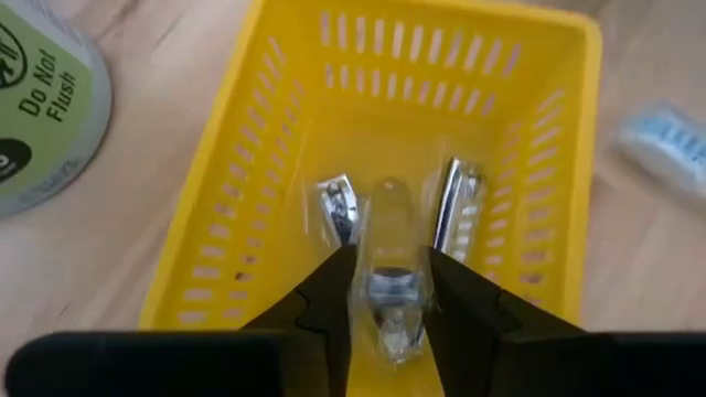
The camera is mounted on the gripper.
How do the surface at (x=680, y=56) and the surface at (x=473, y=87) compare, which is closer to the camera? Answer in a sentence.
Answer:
Between the surface at (x=680, y=56) and the surface at (x=473, y=87), the lens is nearest to the surface at (x=473, y=87).
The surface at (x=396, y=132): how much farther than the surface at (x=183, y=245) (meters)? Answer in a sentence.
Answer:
How much farther the surface at (x=396, y=132) is than the surface at (x=183, y=245) from the camera: 0.061 metres.
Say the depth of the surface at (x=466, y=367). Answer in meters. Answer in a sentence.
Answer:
The estimated depth of the surface at (x=466, y=367) from the camera is 0.071 metres.
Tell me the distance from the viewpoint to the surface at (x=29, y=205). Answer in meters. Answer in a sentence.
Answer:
The range from the camera to the surface at (x=29, y=205) is 0.160 metres.
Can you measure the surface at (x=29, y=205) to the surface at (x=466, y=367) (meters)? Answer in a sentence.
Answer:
In the real scene, the surface at (x=29, y=205) and the surface at (x=466, y=367) are separated by 0.195 metres, point to point.
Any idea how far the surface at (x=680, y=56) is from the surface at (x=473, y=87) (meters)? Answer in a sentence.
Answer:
The direct distance between the surface at (x=680, y=56) and the surface at (x=473, y=87) works out to 0.115 metres.
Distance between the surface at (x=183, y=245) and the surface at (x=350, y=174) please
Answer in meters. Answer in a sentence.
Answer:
Going straight from the surface at (x=183, y=245) to the surface at (x=350, y=174) covers 0.078 metres.
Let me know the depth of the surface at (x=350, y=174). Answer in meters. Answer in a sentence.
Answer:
The photo places the surface at (x=350, y=174) at a depth of 0.159 metres.
